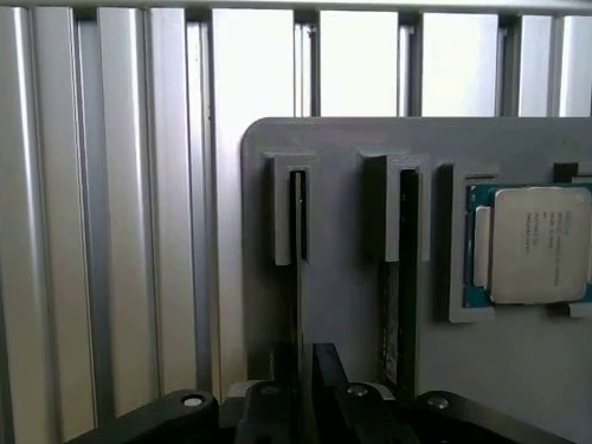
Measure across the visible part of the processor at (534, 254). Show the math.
Actual span ≈ 4.3 cm
Endpoints: (534, 184), (535, 303)
Span in pixels = √((535 − 534)² + (303 − 184)²) = 119 px
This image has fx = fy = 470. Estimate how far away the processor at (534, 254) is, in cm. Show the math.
Distance from the camera = focal length × actual span / span in pixels = 470 × 4.3 / 119 = 17.0 cm
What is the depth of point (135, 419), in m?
0.095
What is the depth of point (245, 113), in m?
0.174
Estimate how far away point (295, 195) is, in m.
0.148
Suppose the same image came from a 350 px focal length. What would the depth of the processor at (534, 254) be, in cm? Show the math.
Distance from the camera = focal length × actual span / span in pixels = 350 × 4.3 / 119 = 12.6 cm
